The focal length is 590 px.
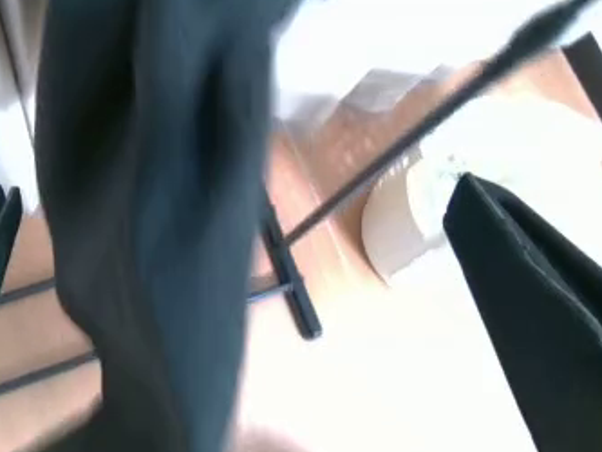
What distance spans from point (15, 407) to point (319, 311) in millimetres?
662

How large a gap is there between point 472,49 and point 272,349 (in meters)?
0.85

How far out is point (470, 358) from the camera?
54.93 inches

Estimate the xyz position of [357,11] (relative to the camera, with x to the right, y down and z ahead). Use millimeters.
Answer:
(93, -373, 1055)

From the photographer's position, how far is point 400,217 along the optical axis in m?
1.18

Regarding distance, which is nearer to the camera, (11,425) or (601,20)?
(11,425)

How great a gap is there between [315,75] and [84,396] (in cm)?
80.0

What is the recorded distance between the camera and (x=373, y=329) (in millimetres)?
1344

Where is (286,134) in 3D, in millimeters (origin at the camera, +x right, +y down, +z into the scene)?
(-39, -220, 1432)

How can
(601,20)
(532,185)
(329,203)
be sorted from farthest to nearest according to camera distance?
(601,20) → (532,185) → (329,203)

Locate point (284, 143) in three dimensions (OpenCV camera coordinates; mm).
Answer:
(-43, -197, 1424)

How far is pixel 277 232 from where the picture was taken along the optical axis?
1.31 m

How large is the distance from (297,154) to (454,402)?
65.3 cm

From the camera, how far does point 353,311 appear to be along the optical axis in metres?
1.34

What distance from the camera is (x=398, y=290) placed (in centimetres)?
137.3

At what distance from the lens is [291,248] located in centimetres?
135.2

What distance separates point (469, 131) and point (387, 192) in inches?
9.56

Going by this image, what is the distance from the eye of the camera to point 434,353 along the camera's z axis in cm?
137.2

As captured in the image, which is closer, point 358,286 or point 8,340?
point 8,340

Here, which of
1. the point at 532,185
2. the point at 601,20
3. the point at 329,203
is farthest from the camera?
the point at 601,20

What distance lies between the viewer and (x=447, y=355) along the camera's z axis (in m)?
1.38

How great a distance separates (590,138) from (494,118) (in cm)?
17.4
